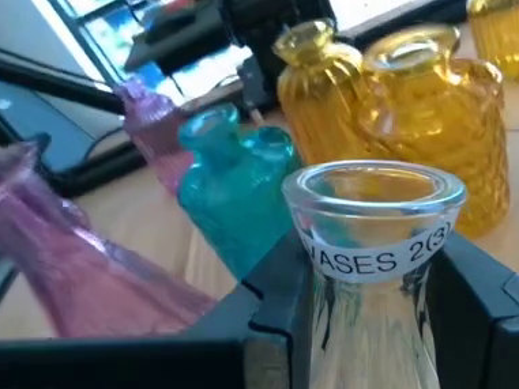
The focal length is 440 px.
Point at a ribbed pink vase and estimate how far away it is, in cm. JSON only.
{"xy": [154, 120], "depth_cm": 45.7}
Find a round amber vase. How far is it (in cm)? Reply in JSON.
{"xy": [429, 112], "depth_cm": 19.1}
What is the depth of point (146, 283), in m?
0.164
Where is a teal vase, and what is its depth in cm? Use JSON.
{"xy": [229, 196], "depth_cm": 19.2}
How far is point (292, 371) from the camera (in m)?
0.061
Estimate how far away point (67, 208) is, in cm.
15.3
